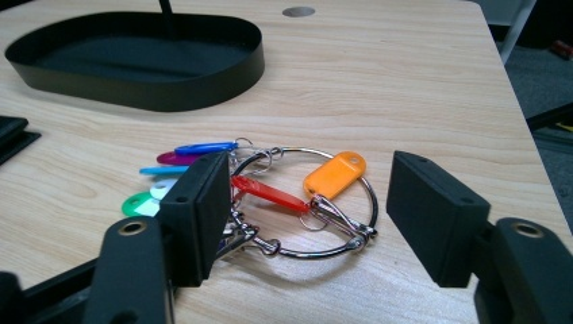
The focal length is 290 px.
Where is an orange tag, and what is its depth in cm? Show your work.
Location: (334, 174)
Endpoints: (324, 162), (344, 190)
Span in pixels = √((344 - 324)² + (190 - 162)²) = 34 px
Real span ≈ 2.3 cm
Distance = focal length · real span / span in pixels = 290 · 2.3 / 34 = 19.6 cm
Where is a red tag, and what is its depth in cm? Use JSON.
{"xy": [268, 193], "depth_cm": 16.0}
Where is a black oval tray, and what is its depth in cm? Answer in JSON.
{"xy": [141, 88], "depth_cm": 24.9}
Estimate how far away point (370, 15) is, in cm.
41.0
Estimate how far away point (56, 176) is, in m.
0.210
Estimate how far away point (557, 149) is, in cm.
104.7
